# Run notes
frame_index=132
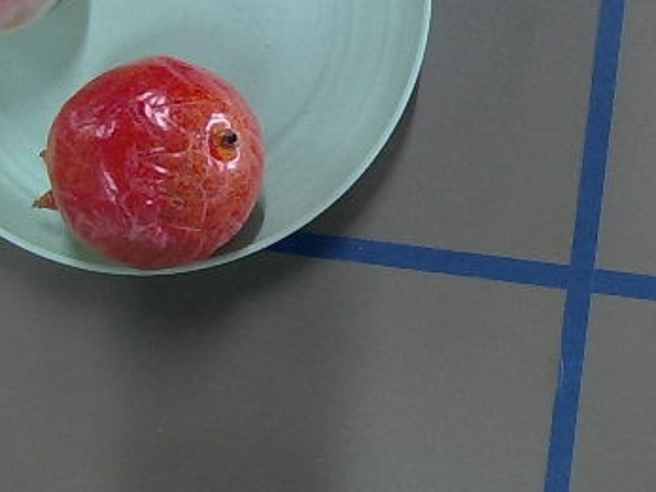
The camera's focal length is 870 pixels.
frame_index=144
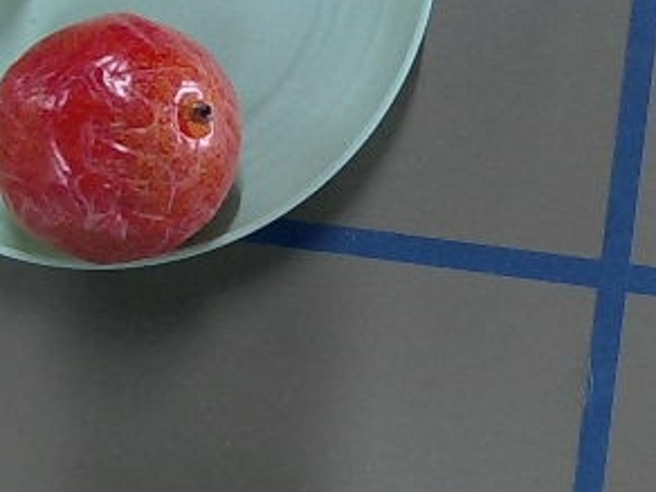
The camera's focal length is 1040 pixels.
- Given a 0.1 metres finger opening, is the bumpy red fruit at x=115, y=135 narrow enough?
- Yes.
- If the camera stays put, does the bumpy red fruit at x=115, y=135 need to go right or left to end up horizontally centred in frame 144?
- Right.
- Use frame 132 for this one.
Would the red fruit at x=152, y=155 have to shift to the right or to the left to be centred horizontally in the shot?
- Right.
